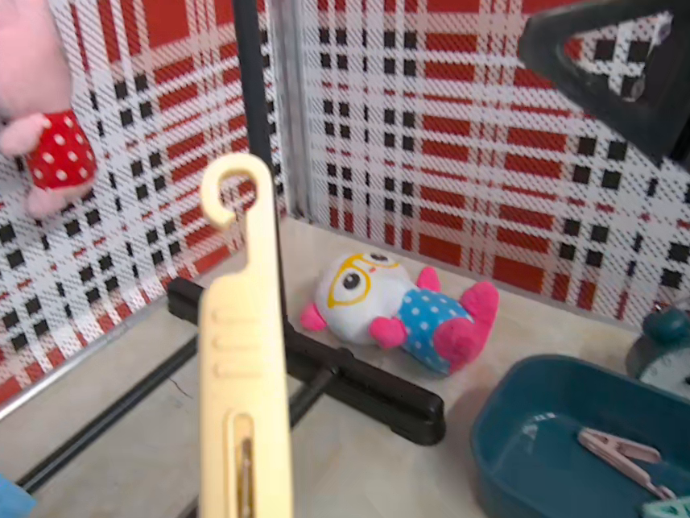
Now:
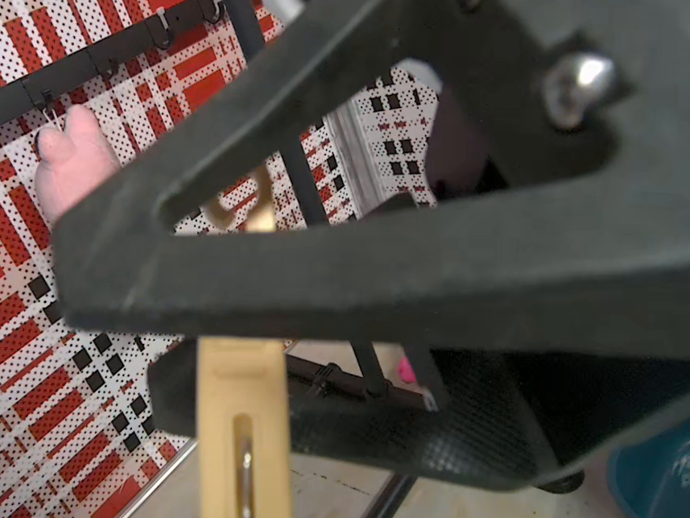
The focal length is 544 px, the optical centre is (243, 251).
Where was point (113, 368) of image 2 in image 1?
[13, 263]
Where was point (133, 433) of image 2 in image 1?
[22, 333]
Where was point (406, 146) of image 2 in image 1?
[343, 109]
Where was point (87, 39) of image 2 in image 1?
out of view
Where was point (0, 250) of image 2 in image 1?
out of view
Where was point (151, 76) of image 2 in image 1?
out of view
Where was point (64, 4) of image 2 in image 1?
out of view
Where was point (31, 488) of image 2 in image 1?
out of view
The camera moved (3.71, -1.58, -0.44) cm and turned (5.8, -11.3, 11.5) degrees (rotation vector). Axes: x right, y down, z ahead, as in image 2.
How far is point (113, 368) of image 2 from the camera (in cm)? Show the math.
In image 1: (13, 263)
Lens distortion: small, but non-square pixels can throw off triangulation
Estimated depth ≈ 68.9 cm
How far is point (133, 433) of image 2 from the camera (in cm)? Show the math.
In image 1: (22, 333)
Lens distortion: small, but non-square pixels can throw off triangulation
Estimated depth ≈ 71.7 cm
